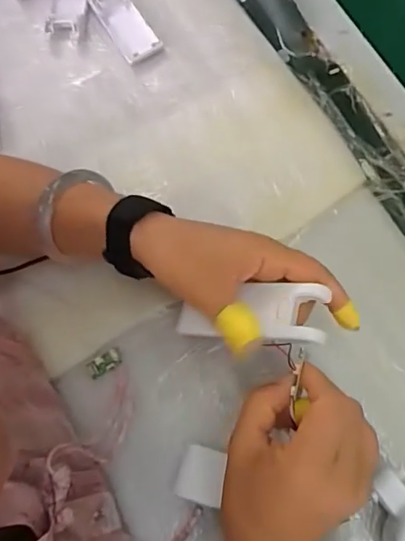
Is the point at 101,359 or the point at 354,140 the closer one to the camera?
the point at 101,359

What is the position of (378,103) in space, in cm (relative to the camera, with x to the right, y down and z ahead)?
(17.2, -16.1, 45.2)

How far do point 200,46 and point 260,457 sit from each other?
0.398 metres

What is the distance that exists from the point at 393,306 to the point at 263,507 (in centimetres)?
21.0

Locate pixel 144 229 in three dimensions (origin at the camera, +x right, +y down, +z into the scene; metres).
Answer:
(-0.037, -0.025, 0.306)

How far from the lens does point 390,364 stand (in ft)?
1.197

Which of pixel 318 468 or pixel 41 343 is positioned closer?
pixel 318 468

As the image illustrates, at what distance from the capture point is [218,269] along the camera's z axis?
0.283m

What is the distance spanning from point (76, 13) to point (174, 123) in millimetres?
174

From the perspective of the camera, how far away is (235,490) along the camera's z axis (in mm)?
262

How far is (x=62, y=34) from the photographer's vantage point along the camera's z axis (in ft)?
1.687

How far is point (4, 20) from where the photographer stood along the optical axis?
53.2 centimetres

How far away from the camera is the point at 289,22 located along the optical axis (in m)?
0.489

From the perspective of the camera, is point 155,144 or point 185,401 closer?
point 185,401

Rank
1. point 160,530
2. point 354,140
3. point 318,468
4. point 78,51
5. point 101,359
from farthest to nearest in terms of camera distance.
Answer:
point 78,51 > point 354,140 > point 101,359 > point 160,530 > point 318,468

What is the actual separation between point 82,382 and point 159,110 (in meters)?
0.264

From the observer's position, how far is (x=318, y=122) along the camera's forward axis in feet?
1.449

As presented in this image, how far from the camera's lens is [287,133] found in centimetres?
43.4

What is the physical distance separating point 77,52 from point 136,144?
0.420ft

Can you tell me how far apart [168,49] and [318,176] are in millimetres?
203

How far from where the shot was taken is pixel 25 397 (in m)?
0.323

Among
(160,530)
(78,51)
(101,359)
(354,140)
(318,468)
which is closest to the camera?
(318,468)

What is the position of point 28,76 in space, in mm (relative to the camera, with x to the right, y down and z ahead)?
(-176, -197, 505)
